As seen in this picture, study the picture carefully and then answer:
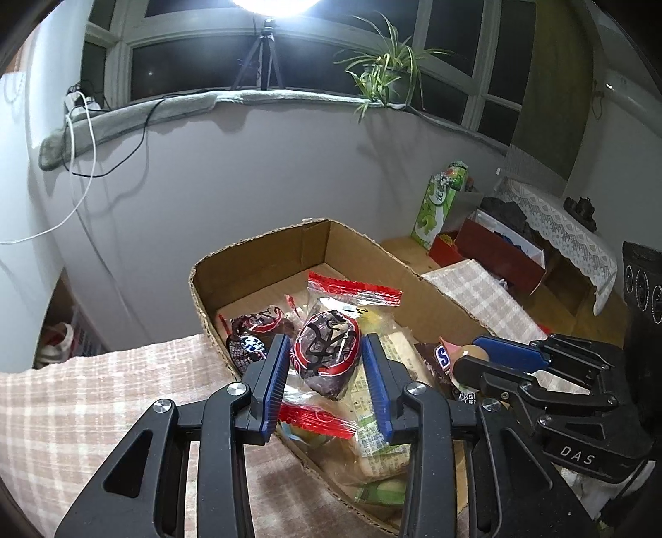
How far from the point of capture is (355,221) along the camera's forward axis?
72.7cm

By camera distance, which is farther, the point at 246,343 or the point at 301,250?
the point at 301,250

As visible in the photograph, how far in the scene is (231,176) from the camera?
487 mm

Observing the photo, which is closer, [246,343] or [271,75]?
[246,343]

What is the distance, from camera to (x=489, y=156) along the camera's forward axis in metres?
0.787

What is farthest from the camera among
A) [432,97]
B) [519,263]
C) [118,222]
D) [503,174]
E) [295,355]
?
[432,97]

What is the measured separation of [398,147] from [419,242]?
0.360 metres

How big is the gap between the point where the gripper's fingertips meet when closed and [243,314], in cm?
12.8

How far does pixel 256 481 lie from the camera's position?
0.418 feet

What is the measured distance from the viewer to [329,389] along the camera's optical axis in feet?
0.362

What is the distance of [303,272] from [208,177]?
346 mm

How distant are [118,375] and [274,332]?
15.6cm

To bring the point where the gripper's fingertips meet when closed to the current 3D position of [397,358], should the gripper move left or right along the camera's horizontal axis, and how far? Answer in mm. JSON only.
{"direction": "right", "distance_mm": 52}

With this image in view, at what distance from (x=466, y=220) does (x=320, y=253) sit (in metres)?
0.563

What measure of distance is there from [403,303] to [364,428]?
0.135m

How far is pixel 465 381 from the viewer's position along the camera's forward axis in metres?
0.124

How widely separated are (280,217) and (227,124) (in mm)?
264

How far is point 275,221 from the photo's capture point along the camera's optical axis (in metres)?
0.607

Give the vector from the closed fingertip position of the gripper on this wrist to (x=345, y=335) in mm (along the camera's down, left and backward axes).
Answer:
(-6, -9, 12)

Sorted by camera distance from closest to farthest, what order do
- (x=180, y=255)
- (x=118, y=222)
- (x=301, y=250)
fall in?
(x=301, y=250) → (x=118, y=222) → (x=180, y=255)

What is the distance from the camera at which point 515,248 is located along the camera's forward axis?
57.6 cm

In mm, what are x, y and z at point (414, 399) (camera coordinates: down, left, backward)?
(40, -28, -71)

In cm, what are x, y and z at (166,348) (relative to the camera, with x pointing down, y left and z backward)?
(6.7, 14.6, -19.4)

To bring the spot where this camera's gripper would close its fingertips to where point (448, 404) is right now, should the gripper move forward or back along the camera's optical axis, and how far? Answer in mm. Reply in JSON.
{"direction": "back", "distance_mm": 63}

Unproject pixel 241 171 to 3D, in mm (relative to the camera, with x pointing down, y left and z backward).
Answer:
(-220, 182, -490)

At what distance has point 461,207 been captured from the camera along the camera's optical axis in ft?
2.365

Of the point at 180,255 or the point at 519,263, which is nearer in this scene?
the point at 180,255
